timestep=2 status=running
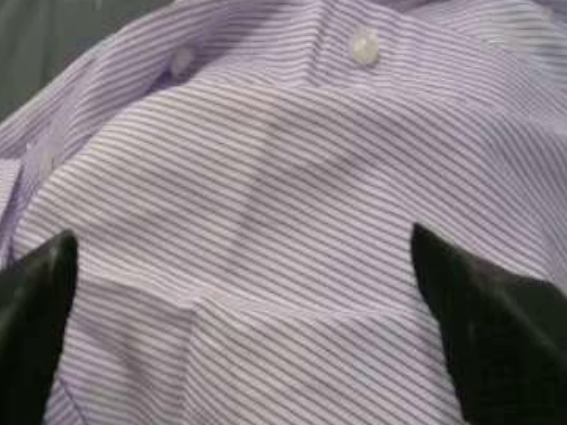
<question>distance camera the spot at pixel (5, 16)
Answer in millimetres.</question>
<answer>344 mm</answer>
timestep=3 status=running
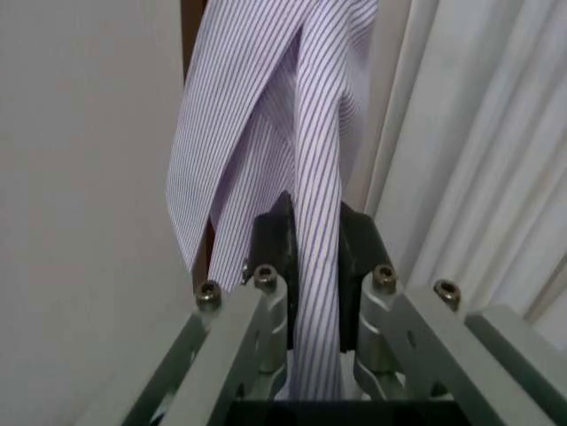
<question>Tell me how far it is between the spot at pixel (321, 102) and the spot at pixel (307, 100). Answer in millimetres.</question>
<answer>6 mm</answer>
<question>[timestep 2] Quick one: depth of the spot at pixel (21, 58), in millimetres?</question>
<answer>319 mm</answer>
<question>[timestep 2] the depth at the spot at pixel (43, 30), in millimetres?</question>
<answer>337 mm</answer>
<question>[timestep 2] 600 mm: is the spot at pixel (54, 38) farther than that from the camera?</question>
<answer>no</answer>
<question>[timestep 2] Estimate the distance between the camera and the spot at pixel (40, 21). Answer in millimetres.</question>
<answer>343 mm</answer>
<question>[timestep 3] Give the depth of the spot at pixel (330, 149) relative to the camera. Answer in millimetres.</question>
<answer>117 mm</answer>
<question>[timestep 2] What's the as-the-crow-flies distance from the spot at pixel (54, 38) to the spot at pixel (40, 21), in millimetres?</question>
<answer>21 mm</answer>
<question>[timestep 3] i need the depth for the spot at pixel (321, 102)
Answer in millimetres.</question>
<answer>118 mm</answer>
